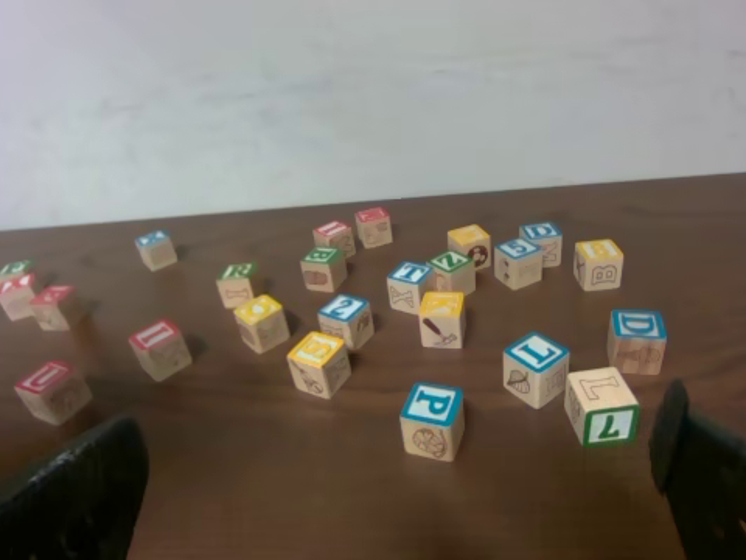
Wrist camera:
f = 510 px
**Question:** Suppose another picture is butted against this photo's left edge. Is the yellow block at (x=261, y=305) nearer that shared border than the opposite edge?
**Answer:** Yes

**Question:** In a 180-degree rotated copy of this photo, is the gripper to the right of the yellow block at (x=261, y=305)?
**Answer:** No

